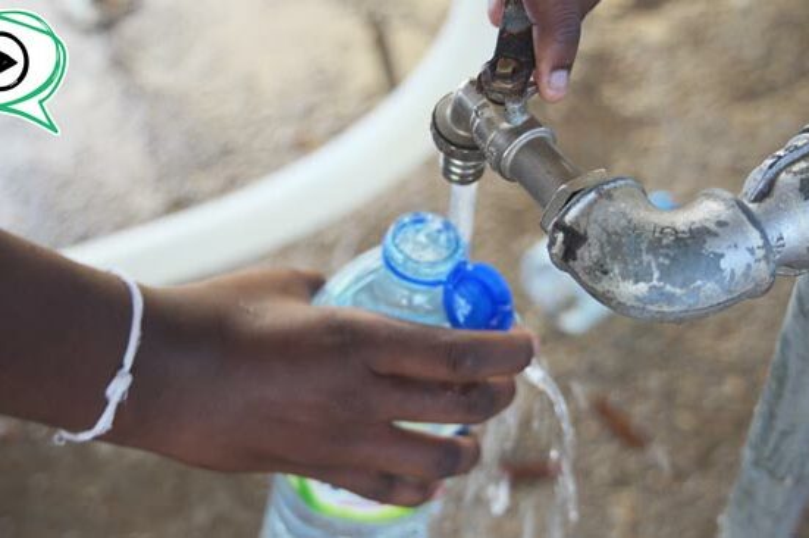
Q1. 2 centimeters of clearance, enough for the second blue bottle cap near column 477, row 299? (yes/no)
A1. No.

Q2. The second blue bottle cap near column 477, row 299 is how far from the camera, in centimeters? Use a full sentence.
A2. From the viewpoint of this photo, the second blue bottle cap near column 477, row 299 is 63.3 centimeters away.

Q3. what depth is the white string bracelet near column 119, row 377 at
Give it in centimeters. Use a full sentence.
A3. From where the picture was taken, the white string bracelet near column 119, row 377 is about 61.5 centimeters away.

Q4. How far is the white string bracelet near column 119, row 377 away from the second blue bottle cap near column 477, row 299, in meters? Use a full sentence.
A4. A straight line from the white string bracelet near column 119, row 377 to the second blue bottle cap near column 477, row 299 would be 0.136 meters long.

